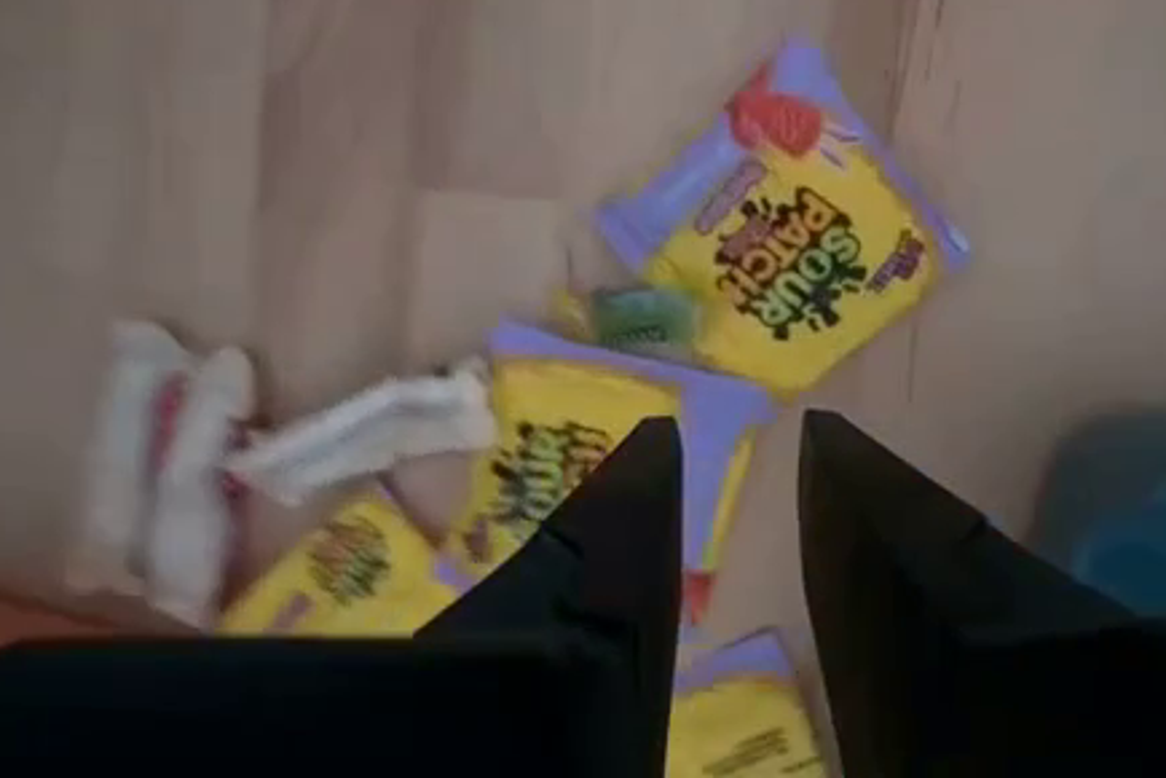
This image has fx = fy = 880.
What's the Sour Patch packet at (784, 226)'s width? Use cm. 6.7 centimeters wide.
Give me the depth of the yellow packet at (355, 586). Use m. Looks like 0.244 meters.
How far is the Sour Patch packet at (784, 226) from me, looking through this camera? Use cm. 24.0 centimeters, roughly.
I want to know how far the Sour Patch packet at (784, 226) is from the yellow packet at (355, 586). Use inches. ~6.1 inches
